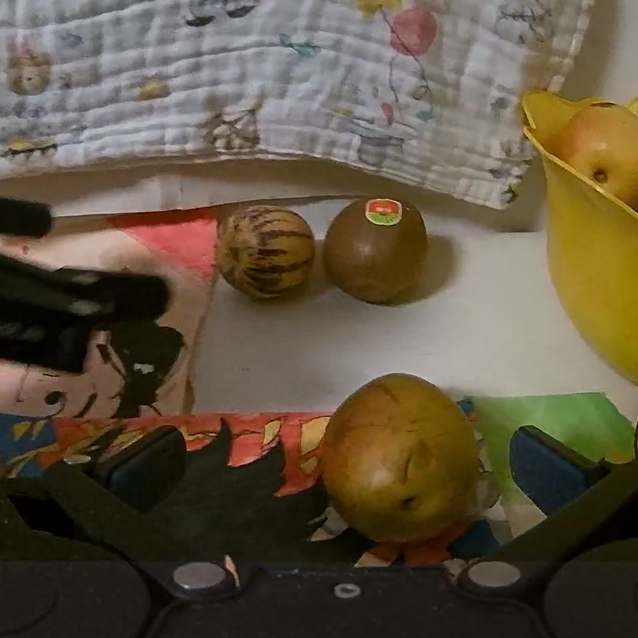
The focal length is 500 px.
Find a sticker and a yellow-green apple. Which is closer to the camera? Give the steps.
Sticker: at (383, 212), depth ≈ 25.1 cm
Yellow-green apple: at (400, 458), depth ≈ 13.6 cm
Comparison: 13.6 < 25.1
Closer: yellow-green apple
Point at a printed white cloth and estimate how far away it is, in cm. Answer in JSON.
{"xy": [208, 14], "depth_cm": 21.4}
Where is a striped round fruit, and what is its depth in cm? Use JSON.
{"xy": [265, 253], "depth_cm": 24.5}
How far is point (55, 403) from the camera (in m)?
0.212
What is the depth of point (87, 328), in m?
0.122
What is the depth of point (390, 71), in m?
0.232
